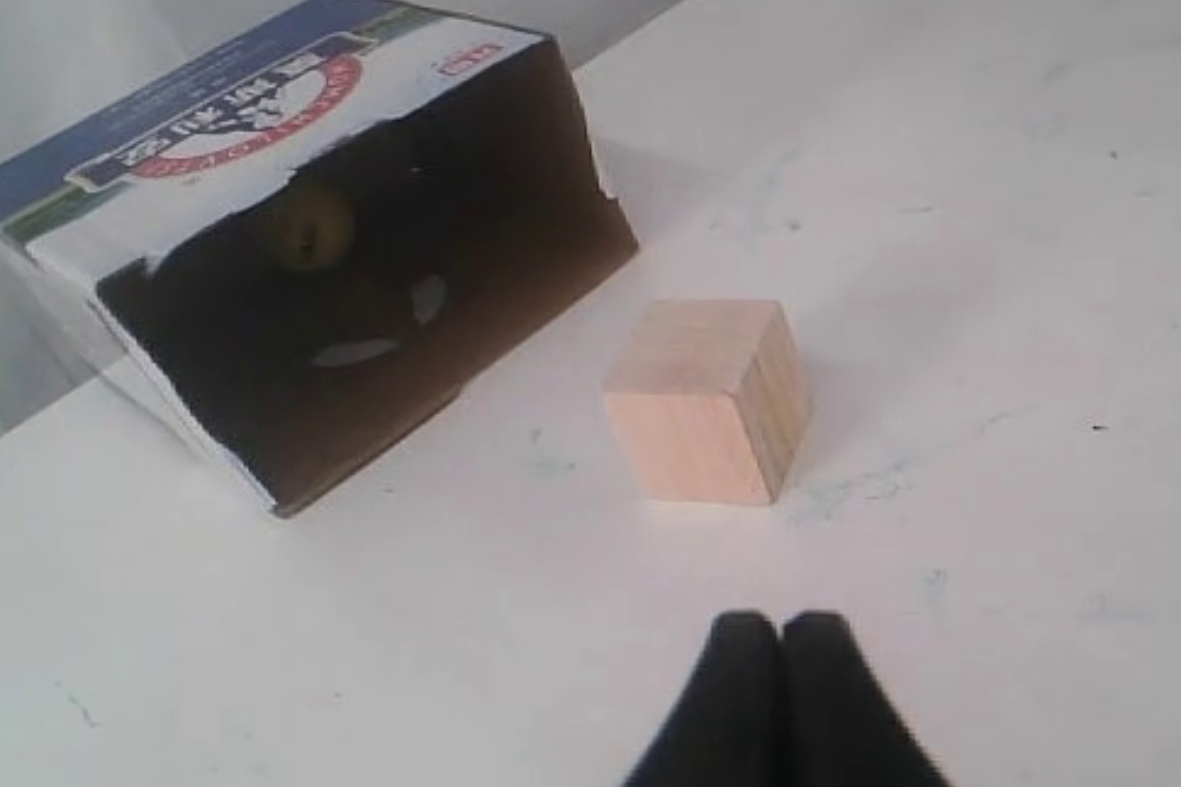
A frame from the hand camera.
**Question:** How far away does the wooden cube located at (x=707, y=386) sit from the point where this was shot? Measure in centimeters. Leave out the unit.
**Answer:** 44.8

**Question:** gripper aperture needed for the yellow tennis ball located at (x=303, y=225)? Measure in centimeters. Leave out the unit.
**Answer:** 4.3

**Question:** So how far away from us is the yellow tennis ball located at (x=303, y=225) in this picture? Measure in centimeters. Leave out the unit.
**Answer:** 52.1

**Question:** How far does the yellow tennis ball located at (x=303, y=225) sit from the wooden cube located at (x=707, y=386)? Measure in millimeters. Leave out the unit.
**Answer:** 204

